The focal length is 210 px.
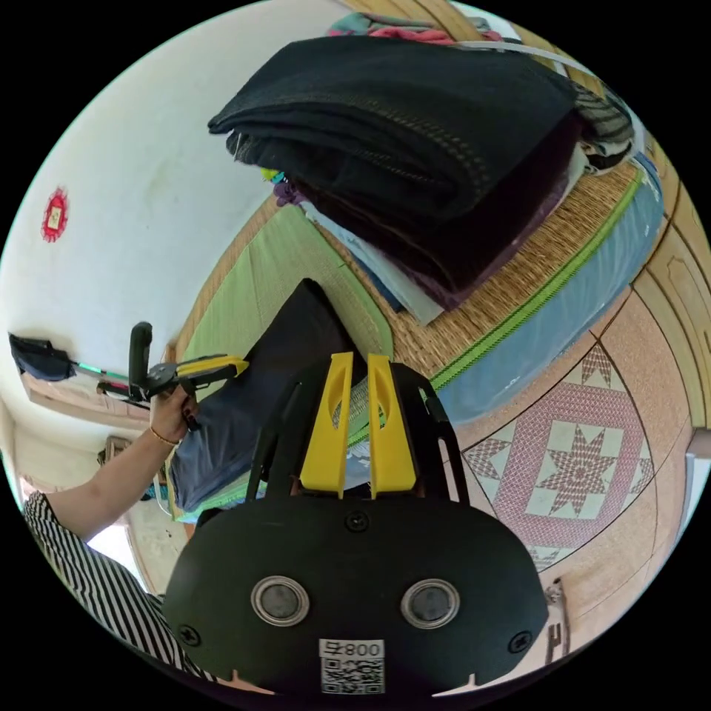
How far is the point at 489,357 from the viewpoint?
200 mm

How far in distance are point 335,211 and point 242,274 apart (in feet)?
1.844

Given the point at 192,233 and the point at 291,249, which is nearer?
the point at 291,249

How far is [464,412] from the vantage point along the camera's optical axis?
25.5 cm

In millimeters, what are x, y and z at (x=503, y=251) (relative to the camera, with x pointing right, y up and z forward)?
(124, 93, 139)

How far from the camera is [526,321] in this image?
0.585 feet

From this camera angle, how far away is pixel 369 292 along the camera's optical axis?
12.22 inches

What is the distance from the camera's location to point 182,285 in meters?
0.883

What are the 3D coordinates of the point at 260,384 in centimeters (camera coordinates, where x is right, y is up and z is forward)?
(-18.8, -4.5, 37.1)

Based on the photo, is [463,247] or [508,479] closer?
[463,247]

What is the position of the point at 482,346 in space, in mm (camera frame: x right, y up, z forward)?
(131, 15, 197)

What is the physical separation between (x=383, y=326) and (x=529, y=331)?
0.182 meters

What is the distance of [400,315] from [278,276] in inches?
14.57

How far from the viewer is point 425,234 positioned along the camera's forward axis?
0.132 m

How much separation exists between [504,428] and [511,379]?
581 millimetres

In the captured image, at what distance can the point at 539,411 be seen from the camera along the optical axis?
581 millimetres

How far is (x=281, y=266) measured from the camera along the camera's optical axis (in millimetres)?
488

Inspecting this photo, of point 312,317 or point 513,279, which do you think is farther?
point 312,317

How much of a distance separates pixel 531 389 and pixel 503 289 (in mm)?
665

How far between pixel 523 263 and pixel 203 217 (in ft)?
3.962

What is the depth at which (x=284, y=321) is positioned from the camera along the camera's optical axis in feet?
1.232

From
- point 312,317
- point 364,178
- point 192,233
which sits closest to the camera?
point 364,178

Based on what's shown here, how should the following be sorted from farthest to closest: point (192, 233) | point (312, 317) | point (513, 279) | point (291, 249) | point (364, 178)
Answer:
point (192, 233), point (291, 249), point (312, 317), point (513, 279), point (364, 178)
